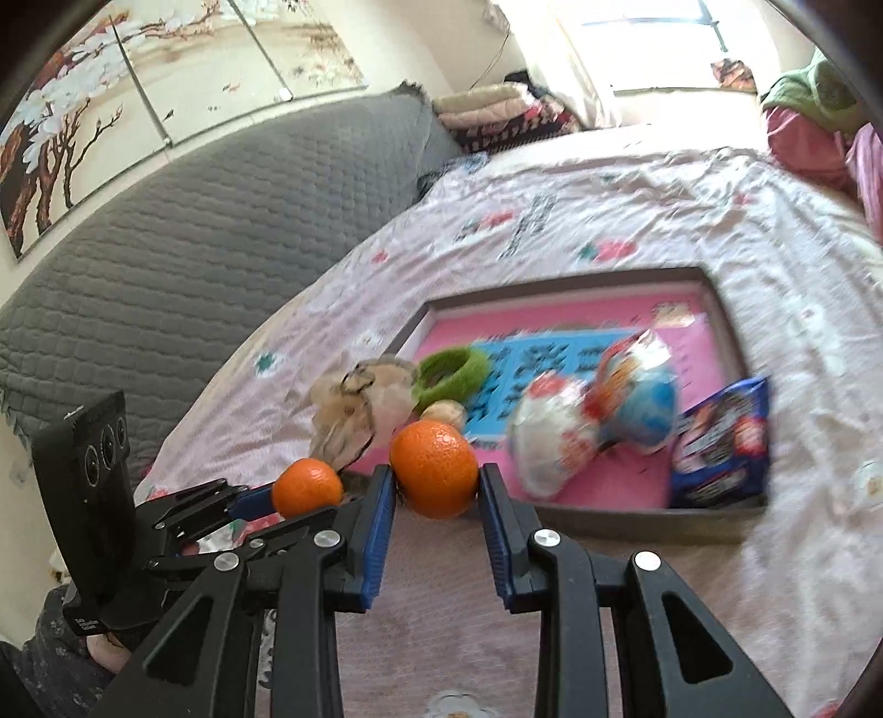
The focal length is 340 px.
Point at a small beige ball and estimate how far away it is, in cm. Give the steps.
Position in the image: (448, 412)
Edge pixels: (428, 406), (466, 419)
Apparent size = √((466 − 428)² + (419 − 406)²) = 40 px
True size ≈ 2.8 cm
Distance from the camera = focal length × true size / apparent size = 340 × 2.8 / 40 = 23.8 cm
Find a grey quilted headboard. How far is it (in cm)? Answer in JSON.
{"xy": [154, 290], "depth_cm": 53.3}
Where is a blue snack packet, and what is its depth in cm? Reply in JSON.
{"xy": [722, 444], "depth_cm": 10.9}
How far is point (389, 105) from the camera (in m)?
1.154
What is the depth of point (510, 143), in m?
1.452
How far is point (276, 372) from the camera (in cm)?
49.0
